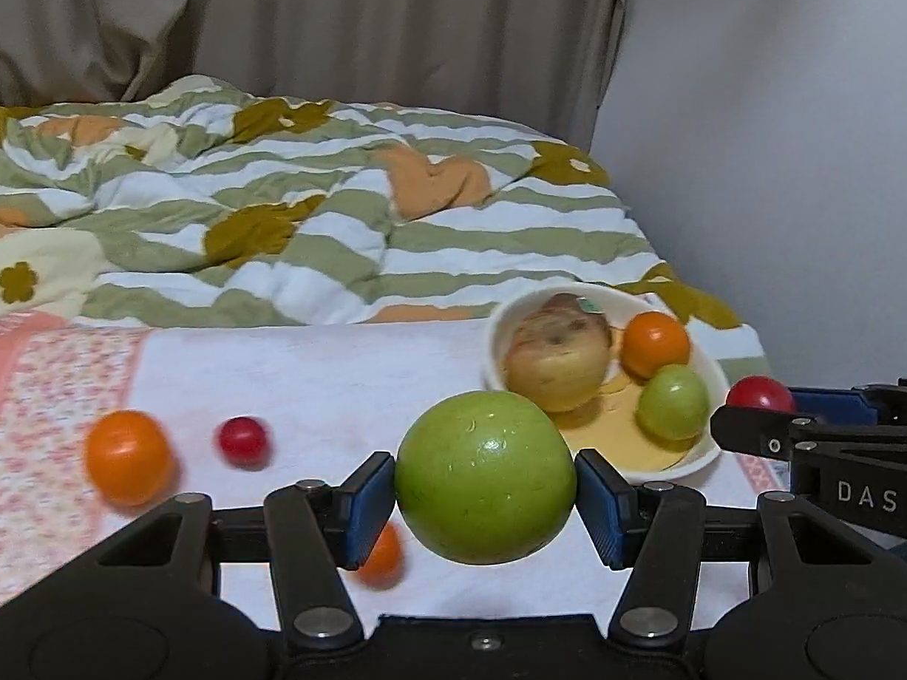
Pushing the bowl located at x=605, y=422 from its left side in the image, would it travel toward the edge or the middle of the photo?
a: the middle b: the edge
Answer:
b: the edge
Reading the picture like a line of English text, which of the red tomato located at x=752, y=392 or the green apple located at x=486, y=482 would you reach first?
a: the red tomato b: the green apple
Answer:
b: the green apple
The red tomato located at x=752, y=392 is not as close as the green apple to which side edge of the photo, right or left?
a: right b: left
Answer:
b: left
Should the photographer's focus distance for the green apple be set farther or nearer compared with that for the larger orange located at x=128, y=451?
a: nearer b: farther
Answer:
a: nearer
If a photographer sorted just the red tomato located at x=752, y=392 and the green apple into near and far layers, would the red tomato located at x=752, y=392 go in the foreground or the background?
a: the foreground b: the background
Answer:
b: the background
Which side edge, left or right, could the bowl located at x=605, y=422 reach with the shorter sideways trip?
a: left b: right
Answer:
b: right
